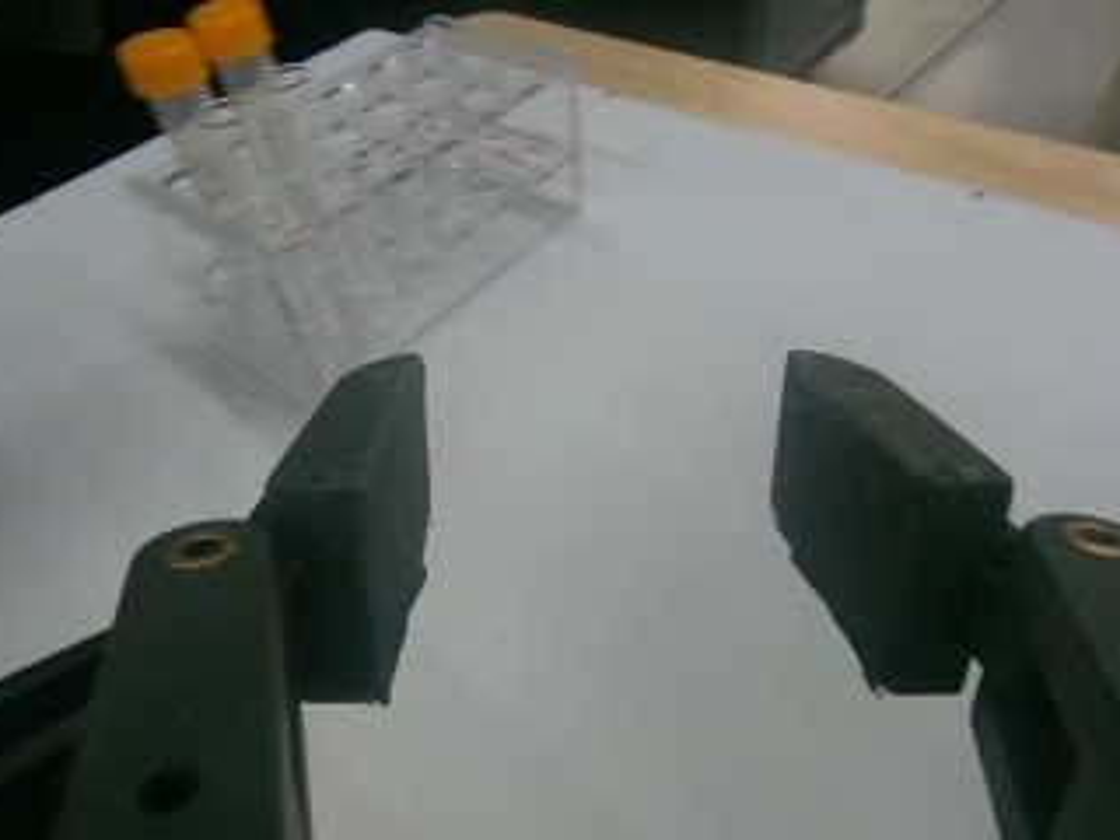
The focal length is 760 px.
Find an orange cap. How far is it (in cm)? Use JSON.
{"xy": [159, 61], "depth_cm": 20.7}
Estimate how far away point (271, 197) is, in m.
0.25
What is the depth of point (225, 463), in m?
0.27
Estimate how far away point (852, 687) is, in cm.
19.5
